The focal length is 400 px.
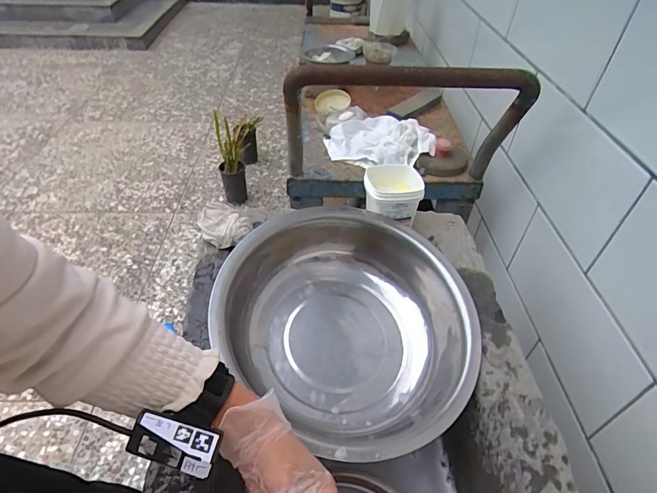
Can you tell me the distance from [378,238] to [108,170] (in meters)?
1.956

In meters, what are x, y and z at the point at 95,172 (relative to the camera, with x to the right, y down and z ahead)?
(-1.228, -0.391, 2.105)

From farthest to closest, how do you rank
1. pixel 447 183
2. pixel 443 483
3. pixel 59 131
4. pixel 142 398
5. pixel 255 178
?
pixel 59 131 > pixel 255 178 > pixel 447 183 > pixel 443 483 > pixel 142 398

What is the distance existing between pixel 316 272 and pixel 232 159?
125.9cm

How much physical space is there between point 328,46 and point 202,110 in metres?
1.559

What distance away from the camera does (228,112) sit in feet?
8.786

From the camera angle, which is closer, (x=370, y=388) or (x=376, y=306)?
(x=370, y=388)

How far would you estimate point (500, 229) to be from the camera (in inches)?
40.91

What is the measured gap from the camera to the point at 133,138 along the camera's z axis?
2355mm

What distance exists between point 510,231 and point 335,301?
21.70 inches

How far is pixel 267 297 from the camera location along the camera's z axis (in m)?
0.678

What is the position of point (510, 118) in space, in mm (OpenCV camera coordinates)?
(354, -249, 778)

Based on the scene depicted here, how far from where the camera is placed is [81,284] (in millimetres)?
318

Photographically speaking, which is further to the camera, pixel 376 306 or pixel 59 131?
pixel 59 131

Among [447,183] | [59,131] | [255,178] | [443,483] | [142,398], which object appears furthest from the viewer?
[59,131]

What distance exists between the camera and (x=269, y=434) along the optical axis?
34.9 centimetres

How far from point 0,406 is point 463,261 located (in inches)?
55.26

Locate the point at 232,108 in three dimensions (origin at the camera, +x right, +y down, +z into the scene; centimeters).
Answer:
(-65.0, -94.1, 271.7)

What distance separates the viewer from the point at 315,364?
0.631m

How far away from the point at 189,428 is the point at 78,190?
2.080 metres

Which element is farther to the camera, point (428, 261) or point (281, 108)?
point (281, 108)

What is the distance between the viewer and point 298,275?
703 mm

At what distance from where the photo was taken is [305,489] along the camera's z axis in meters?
0.331
